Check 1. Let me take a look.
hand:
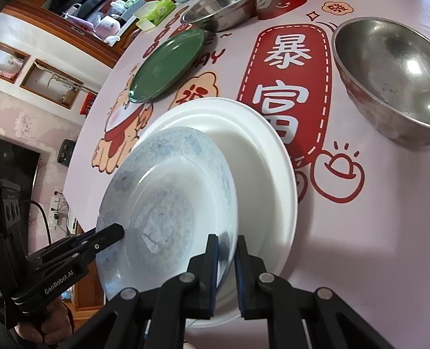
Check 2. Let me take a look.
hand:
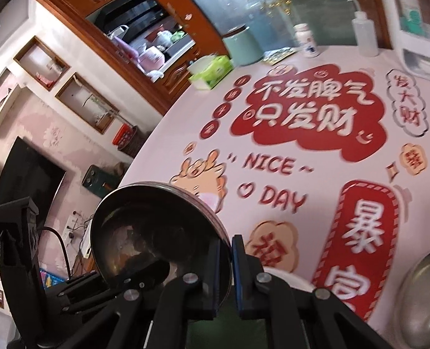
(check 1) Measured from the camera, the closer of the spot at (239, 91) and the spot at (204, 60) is the spot at (239, 91).
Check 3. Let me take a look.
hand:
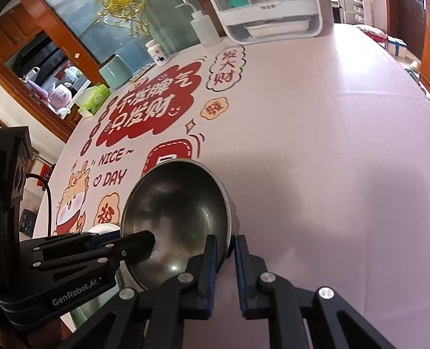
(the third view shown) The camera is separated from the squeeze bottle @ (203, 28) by 45.1 centimetres.
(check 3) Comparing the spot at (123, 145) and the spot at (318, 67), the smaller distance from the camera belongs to the spot at (318, 67).
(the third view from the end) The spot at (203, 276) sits 7.9 centimetres from the camera.
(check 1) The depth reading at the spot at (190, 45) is 27.5 centimetres.
